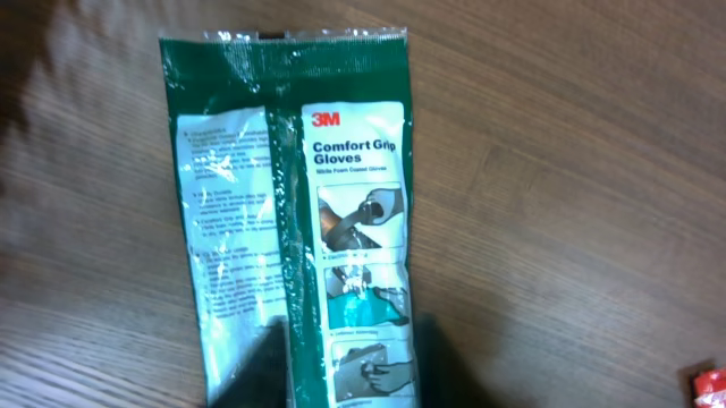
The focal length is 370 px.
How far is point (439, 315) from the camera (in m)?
0.245
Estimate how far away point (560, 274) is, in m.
0.257
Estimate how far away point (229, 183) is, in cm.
20.8
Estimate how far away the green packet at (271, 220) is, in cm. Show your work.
Physical size ≈ 13.0 cm
Endpoints: (182, 222), (409, 217)
Apparent size = √((409 − 182)² + (222 − 217)²) = 227 px
Depth = focal length × physical size / apparent size = 370 × 13.0 / 227 = 21.2 cm
